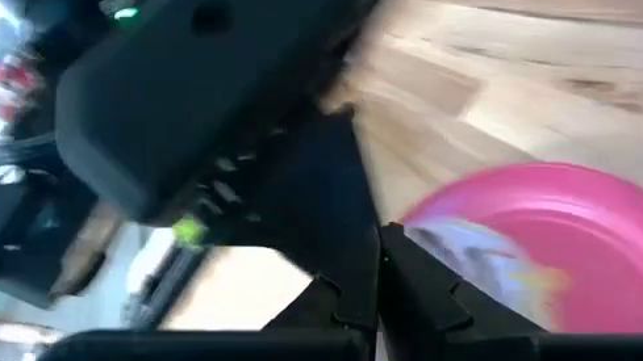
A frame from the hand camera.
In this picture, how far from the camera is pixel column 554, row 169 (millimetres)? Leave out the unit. 217
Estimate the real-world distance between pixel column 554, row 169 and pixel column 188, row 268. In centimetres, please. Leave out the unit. 44.7
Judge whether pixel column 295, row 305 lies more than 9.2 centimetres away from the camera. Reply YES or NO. NO
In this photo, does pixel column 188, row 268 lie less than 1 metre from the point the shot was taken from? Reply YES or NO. YES
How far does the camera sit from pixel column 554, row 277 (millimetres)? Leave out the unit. 200
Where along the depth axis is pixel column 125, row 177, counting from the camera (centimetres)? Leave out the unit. 6.7
